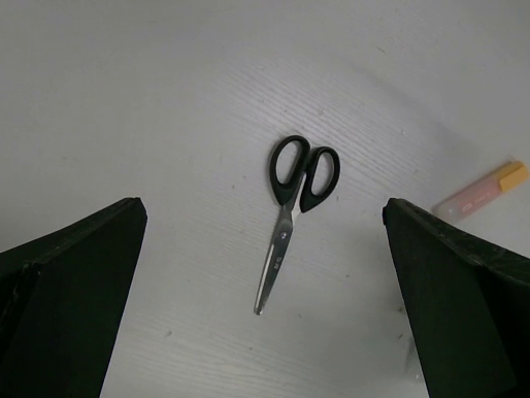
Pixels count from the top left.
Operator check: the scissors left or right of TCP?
Right.
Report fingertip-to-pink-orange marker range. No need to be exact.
340 millimeters.
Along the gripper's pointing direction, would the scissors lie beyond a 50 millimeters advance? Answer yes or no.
Yes.
